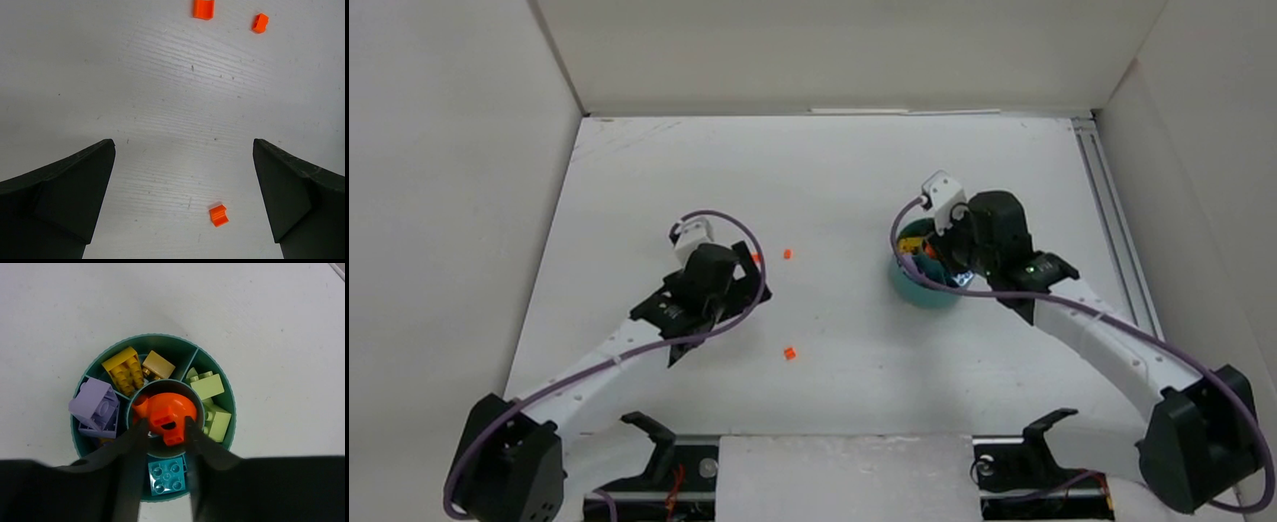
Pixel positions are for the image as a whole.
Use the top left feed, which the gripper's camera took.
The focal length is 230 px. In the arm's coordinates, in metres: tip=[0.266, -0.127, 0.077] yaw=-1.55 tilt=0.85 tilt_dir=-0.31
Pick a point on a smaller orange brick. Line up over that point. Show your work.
Smaller orange brick: at (259, 23)
Going straight down, the gripper lands at: (158, 130)
Error right in the image ≈ 0.098 m
Error up in the image ≈ 0.100 m
Image right, in the arm's axes = (cos(yaw), sin(yaw)) = (cos(-1.55), sin(-1.55)) = (0.021, -1.000)
Image up, in the arm's axes = (-sin(yaw), cos(yaw)) = (1.000, 0.021)
Move = error right × image right + error up × image up = 0.098 × (0.021, -1.000) + 0.100 × (1.000, 0.021) = (0.102, -0.096) m
New position = tip + move = (0.266, -0.127) + (0.102, -0.096) = (0.368, -0.223) m
Distance to move = √(0.102² + (-0.096)²) = 0.140 m
Lined up before moving (within 0.02 m)? 0.140 ≥ 0.02, so no
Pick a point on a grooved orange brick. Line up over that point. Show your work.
Grooved orange brick: at (204, 8)
Going straight down, the gripper lands at: (158, 130)
Error right in the image ≈ 0.040 m
Error up in the image ≈ 0.107 m
Image right, in the arm's axes = (cos(yaw), sin(yaw)) = (cos(-1.55), sin(-1.55)) = (0.021, -1.000)
Image up, in the arm's axes = (-sin(yaw), cos(yaw)) = (1.000, 0.021)
Move = error right × image right + error up × image up = 0.040 × (0.021, -1.000) + 0.107 × (1.000, 0.021) = (0.108, -0.038) m
New position = tip + move = (0.266, -0.127) + (0.108, -0.038) = (0.374, -0.165) m
Distance to move = √(0.108² + (-0.038)²) = 0.114 m
Lined up before moving (within 0.02 m)? 0.114 ≥ 0.02, so no
